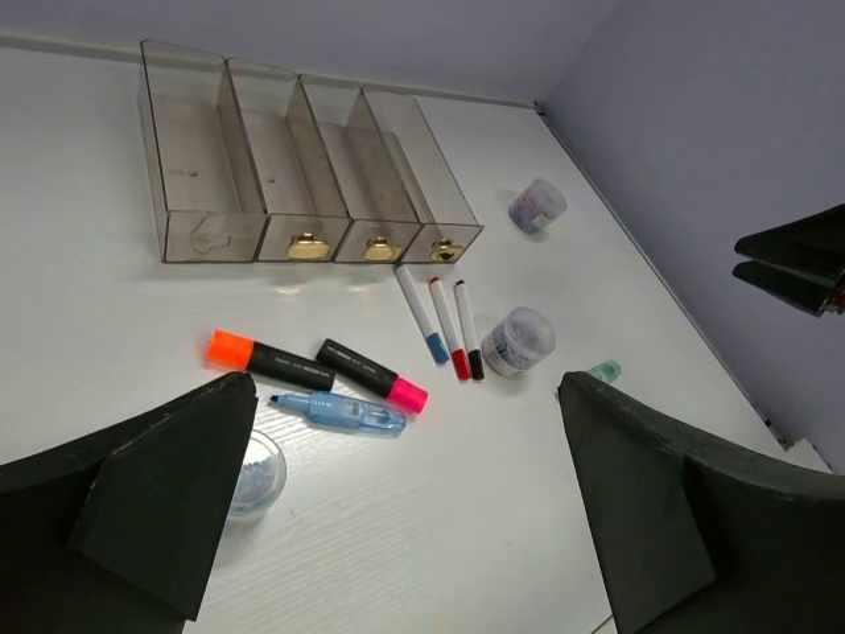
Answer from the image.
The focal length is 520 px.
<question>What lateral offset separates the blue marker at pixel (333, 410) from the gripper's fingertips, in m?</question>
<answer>Left 0.070m.</answer>
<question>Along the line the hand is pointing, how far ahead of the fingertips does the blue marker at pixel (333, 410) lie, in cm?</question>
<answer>13.2cm.</answer>
